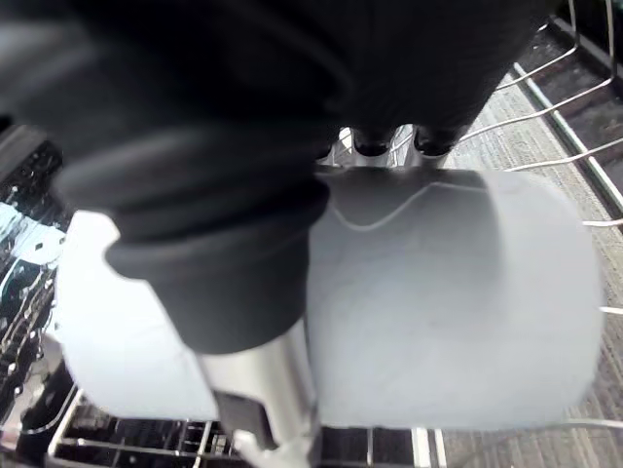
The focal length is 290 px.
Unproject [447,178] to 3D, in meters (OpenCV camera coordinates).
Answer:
(0.046, -0.022, 0.095)

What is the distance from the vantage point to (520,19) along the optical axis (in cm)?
4.4

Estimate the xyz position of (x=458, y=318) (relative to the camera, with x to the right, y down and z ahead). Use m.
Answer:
(0.044, 0.021, 0.084)

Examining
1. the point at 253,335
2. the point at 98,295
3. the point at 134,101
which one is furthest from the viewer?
the point at 98,295

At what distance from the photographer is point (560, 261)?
0.085 m

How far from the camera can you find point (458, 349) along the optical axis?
0.084m

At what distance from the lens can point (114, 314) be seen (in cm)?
8.5

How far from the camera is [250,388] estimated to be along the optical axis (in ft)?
0.222

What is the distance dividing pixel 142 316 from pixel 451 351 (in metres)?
0.090

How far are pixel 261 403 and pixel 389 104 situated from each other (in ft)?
0.249

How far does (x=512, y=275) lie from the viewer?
0.278 ft

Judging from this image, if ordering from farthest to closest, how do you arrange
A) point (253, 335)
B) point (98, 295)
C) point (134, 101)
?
point (98, 295)
point (253, 335)
point (134, 101)

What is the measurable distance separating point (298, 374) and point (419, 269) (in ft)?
0.152

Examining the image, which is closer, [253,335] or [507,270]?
[253,335]

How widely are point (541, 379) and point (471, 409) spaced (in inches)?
0.86

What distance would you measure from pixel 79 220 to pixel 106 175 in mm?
52

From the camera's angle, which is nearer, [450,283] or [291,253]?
[291,253]

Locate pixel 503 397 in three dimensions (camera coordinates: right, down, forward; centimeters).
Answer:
(6.0, 4.6, 8.8)

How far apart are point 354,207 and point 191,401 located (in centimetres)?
7.8

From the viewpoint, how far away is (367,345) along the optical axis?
8.5 cm

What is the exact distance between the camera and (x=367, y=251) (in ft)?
0.296

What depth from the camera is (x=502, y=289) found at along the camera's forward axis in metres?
0.084

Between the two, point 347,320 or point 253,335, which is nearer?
point 253,335
